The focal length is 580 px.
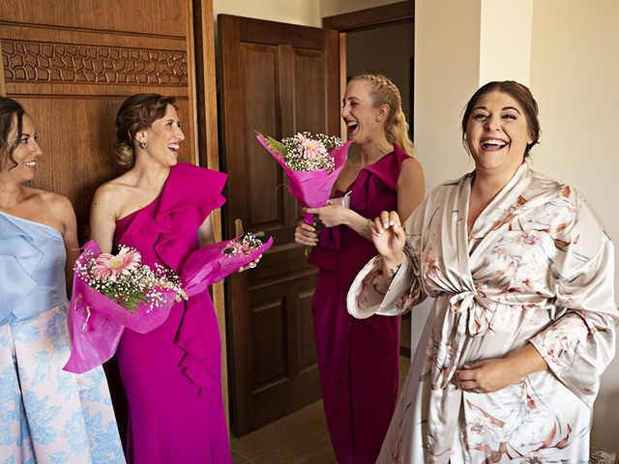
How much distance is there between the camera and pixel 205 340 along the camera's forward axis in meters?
2.24

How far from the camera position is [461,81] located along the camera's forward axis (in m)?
2.76

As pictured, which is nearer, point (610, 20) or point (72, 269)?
point (72, 269)

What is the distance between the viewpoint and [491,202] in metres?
1.58

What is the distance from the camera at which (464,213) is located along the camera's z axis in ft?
5.32

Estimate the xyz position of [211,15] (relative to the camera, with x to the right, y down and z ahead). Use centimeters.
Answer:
(-45, -99, 265)

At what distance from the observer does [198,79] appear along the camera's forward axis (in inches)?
105

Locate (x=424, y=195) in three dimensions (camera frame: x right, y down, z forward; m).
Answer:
(0.45, -0.14, 2.28)

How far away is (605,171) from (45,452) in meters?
2.60

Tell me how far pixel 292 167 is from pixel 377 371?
3.01 feet

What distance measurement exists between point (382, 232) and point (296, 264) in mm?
1698

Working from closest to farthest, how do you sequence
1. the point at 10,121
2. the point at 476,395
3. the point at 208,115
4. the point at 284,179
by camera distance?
1. the point at 476,395
2. the point at 10,121
3. the point at 208,115
4. the point at 284,179

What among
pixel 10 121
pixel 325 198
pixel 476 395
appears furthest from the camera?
pixel 325 198

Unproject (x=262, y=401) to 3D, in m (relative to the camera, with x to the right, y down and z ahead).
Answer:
(-0.26, 0.95, 3.25)

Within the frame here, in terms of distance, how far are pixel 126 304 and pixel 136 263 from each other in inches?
5.7

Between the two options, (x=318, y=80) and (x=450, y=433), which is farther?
(x=318, y=80)

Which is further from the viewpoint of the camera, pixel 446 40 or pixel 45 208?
pixel 446 40

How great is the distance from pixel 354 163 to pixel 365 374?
2.97 ft

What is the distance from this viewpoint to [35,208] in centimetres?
195

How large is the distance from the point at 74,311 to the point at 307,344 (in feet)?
6.17

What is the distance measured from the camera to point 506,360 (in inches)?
57.4

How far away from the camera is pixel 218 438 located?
2.34 meters

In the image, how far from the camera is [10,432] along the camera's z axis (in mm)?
1823
